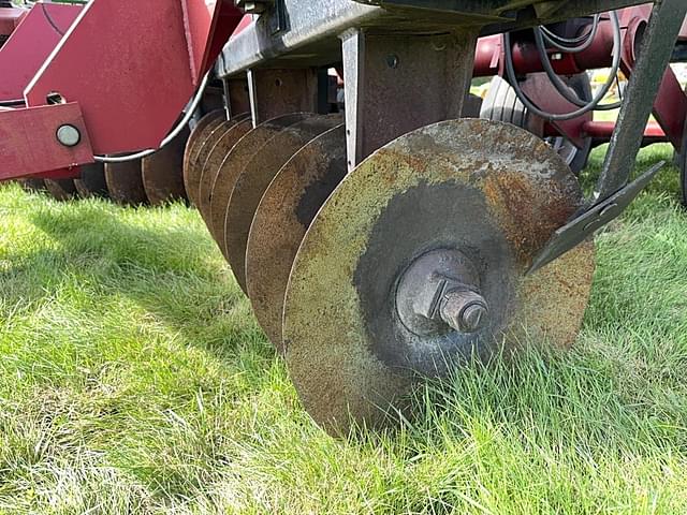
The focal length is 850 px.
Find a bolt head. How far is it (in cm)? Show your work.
Location: (465, 310)
Edges: (443, 300), (487, 321)
Apparent span = sqrt((487 - 443)^2 + (321 - 300)^2) = 49 px
Physical span ≈ 8.3 cm
Depth = focal length * physical span / apparent span = 850 * 8.3 / 49 = 144.0 cm
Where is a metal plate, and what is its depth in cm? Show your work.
Location: (408, 224)
Edges: (292, 377), (558, 158)
Apparent span = sqrt((558 - 292)^2 + (377 - 158)^2) = 345 px
Physical span ≈ 61.9 cm
Depth = focal length * physical span / apparent span = 850 * 61.9 / 345 = 152.5 cm
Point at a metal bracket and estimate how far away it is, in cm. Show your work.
Location: (402, 85)
Edges: (346, 120), (477, 34)
Apparent span = sqrt((477 - 346)^2 + (120 - 34)^2) = 157 px
Physical span ≈ 27.7 cm
Depth = focal length * physical span / apparent span = 850 * 27.7 / 157 = 150.0 cm
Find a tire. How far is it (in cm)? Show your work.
Location: (520, 116)
Edges: (488, 92), (592, 143)
Apparent span = sqrt((592 - 488)^2 + (143 - 92)^2) = 116 px
Physical span ≈ 48.7 cm
Depth = focal length * physical span / apparent span = 850 * 48.7 / 116 = 356.9 cm
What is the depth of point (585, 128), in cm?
344.2
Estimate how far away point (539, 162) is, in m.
1.57
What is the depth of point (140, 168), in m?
3.58
